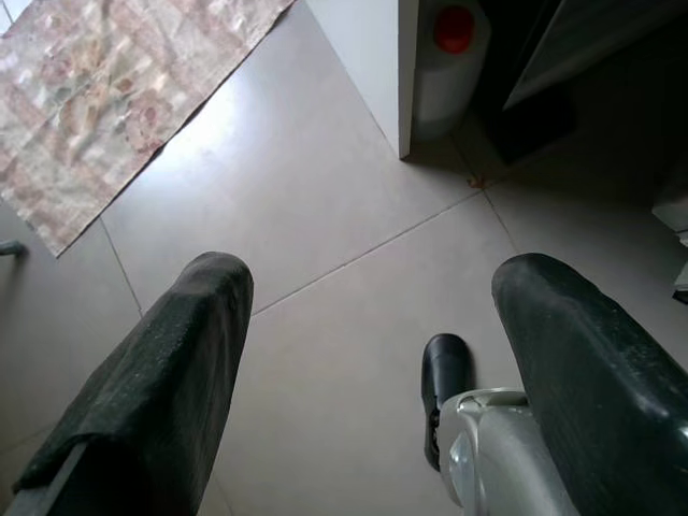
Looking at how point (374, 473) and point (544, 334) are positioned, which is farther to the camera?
point (374, 473)

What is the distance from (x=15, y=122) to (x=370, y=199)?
665 mm

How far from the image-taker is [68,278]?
0.758m

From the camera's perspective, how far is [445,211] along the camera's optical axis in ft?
2.185

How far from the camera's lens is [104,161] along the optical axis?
75.6 cm

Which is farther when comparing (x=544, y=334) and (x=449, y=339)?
(x=449, y=339)

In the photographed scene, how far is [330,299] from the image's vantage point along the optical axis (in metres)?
0.685

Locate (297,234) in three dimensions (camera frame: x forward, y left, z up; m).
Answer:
(0.699, 0.080, 0.038)

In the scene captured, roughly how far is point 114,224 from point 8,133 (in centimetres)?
27.6

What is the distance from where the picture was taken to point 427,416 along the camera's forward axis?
0.621m

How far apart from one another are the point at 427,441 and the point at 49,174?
77.7 centimetres

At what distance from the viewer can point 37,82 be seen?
78.7cm

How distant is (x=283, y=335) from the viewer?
0.692m

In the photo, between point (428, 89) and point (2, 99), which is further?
point (2, 99)

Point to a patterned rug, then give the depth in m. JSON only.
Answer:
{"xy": [118, 97], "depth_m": 0.760}

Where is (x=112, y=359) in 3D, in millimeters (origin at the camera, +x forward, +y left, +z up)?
(63, 34, -15)

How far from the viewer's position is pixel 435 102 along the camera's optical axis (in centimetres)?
53.5

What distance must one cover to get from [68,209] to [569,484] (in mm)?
875
